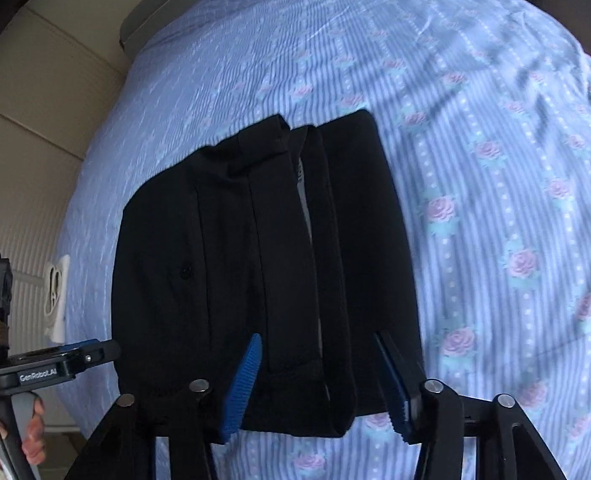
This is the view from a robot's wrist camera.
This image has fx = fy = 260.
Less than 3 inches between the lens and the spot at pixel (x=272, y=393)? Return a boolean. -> False
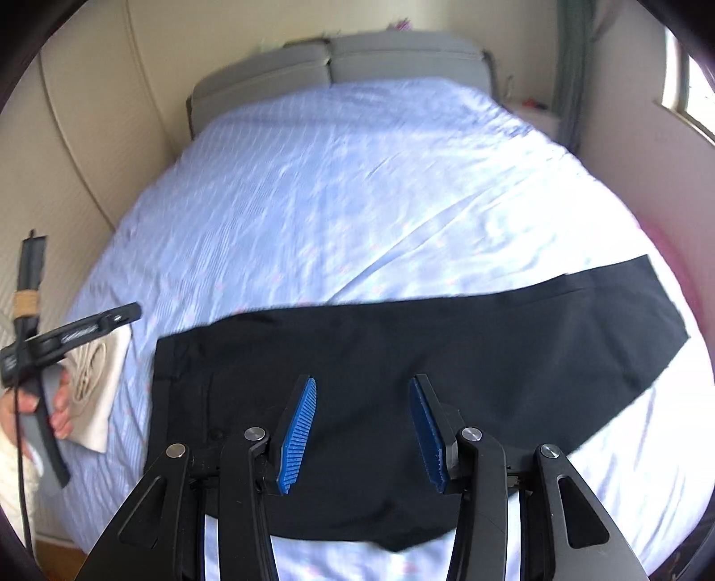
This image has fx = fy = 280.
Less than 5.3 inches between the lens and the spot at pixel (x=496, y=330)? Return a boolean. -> False
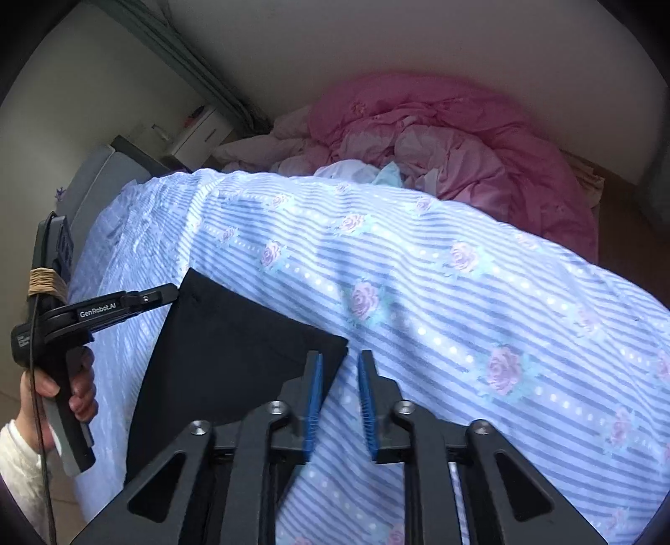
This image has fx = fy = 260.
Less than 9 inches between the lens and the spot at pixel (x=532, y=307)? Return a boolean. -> True
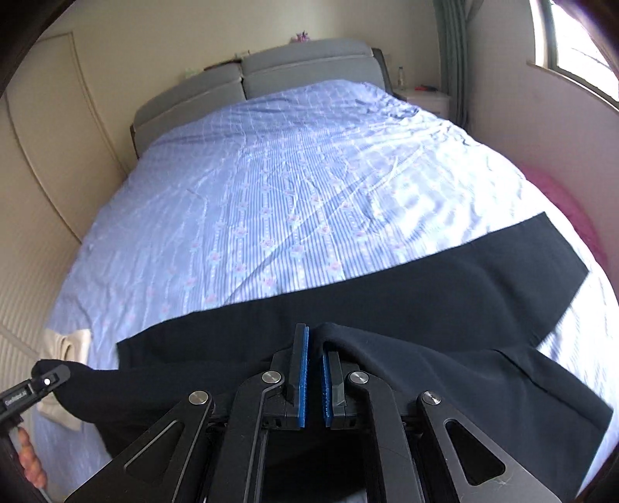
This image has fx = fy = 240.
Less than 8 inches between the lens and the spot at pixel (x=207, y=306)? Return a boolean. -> False
